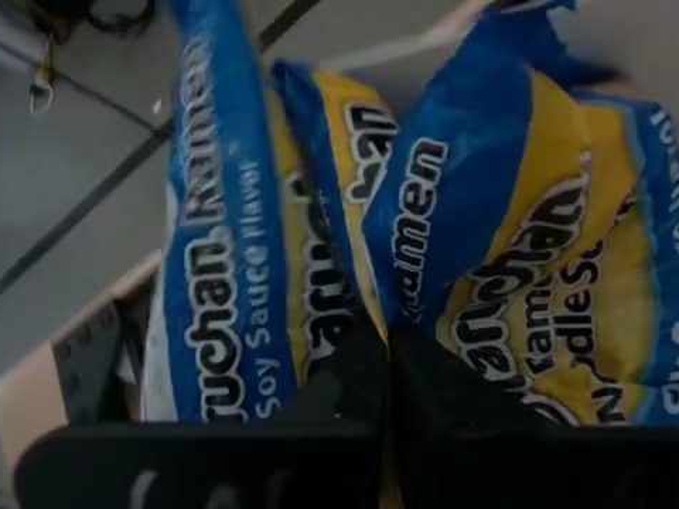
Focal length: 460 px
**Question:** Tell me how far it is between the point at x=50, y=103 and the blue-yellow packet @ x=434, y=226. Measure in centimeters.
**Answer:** 217.6 centimeters

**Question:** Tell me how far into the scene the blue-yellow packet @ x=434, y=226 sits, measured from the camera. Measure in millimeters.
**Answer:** 98 millimeters

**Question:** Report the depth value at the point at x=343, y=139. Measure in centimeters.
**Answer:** 10.6 centimeters

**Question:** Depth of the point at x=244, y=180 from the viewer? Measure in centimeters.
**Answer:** 10.7 centimeters

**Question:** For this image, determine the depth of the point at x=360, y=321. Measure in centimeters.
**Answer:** 9.9 centimeters

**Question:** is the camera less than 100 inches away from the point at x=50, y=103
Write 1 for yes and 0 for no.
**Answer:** 1

